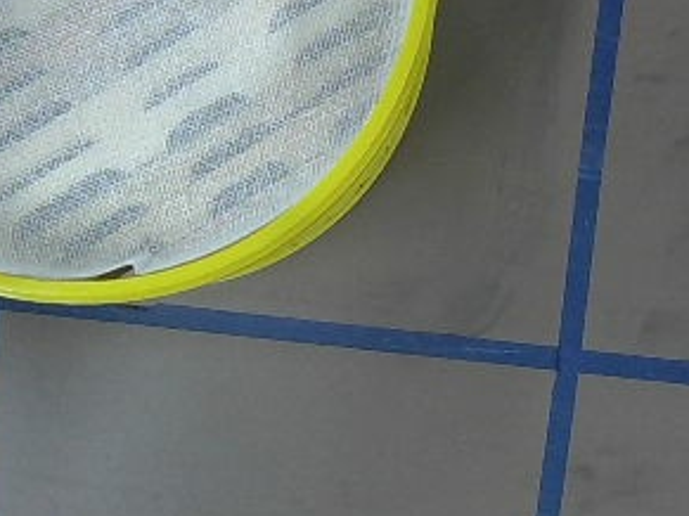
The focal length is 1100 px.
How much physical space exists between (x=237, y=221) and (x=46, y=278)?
0.065 m

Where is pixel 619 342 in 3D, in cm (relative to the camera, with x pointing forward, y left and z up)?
(45.7, -11.5, -3.5)

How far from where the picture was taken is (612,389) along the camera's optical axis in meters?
0.457

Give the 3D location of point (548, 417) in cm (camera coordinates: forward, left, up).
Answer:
(45.9, -8.6, -6.7)

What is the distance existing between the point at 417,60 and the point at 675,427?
0.654ft

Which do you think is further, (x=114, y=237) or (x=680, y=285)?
(x=680, y=285)

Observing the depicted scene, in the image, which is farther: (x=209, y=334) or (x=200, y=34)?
(x=209, y=334)

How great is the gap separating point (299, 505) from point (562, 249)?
15.5cm

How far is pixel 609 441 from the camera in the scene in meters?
0.458

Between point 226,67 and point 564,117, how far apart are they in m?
0.154

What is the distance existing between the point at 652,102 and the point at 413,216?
0.109 m

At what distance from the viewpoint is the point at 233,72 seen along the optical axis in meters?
0.371

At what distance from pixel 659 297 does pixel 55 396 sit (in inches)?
10.10

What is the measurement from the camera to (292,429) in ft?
1.518

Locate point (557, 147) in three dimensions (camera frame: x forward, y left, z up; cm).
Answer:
(45.5, -8.8, 4.5)

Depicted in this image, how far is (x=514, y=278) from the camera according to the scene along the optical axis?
0.457 metres

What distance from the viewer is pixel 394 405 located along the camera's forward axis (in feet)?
1.512

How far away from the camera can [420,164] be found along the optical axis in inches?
17.98

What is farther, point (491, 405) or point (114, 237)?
point (491, 405)

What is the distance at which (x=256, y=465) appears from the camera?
0.464 meters

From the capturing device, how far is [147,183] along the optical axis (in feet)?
1.227
